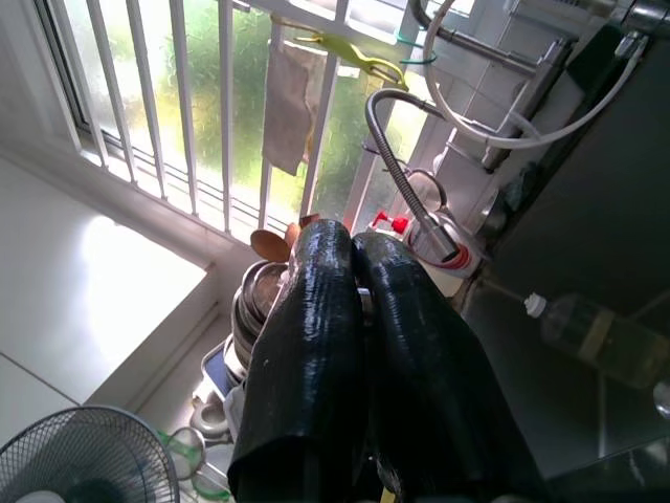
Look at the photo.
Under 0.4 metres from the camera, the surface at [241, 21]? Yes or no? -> no
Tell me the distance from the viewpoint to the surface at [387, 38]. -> 0.596 metres
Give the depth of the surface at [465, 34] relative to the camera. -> 0.529 metres
